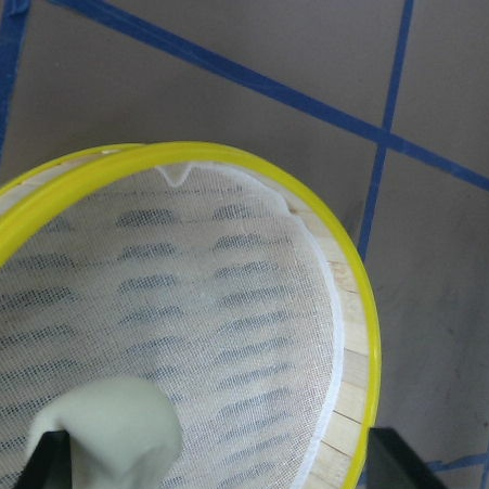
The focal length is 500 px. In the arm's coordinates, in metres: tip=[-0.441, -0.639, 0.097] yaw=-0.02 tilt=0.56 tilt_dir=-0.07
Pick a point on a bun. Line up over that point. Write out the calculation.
Bun: at (113, 439)
Going straight down, the gripper lands at: (157, 402)
Error right in the image ≈ -0.024 m
Error up in the image ≈ -0.002 m
Image right, in the arm's axes = (cos(yaw), sin(yaw)) = (cos(-0.02), sin(-0.02)) = (1.000, -0.020)
Image up, in the arm's axes = (-sin(yaw), cos(yaw)) = (0.020, 1.000)
Move = error right × image right + error up × image up = -0.024 × (1.000, -0.020) + (-0.002) × (0.020, 1.000) = (-0.024, -0.002) m
Goal = tip + move = (-0.441, -0.639) + (-0.024, -0.002) = (-0.465, -0.641) m
Distance to move = √((-0.024)² + (-0.002)²) = 0.024 m
Lined up before the move (within 0.02 m)? 0.024 ≥ 0.02, so no
